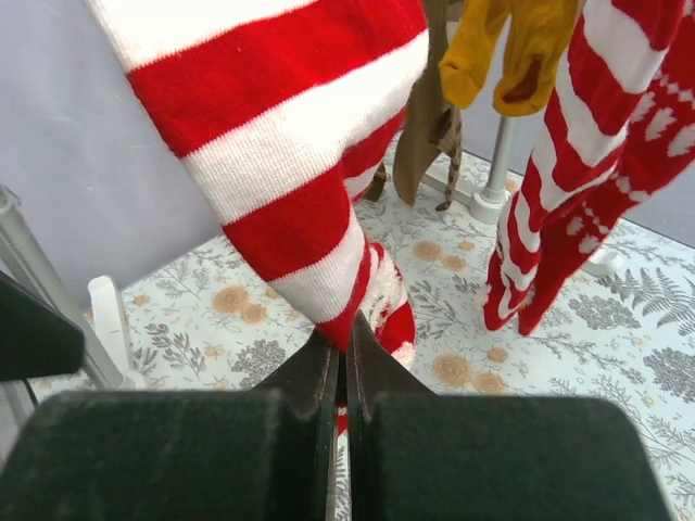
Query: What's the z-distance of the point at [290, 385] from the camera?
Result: Approx. 8.2 cm.
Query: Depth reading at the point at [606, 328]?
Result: Approx. 47.7 cm.
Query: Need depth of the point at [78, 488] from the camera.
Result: Approx. 3.0 cm.
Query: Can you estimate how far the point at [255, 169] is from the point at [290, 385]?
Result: Approx. 4.1 cm.
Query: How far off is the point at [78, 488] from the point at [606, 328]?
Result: Approx. 54.7 cm.
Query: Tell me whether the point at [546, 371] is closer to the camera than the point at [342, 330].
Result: No.
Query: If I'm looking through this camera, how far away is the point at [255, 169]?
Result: Approx. 7.5 cm.
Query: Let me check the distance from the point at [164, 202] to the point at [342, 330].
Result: Approx. 55.0 cm.
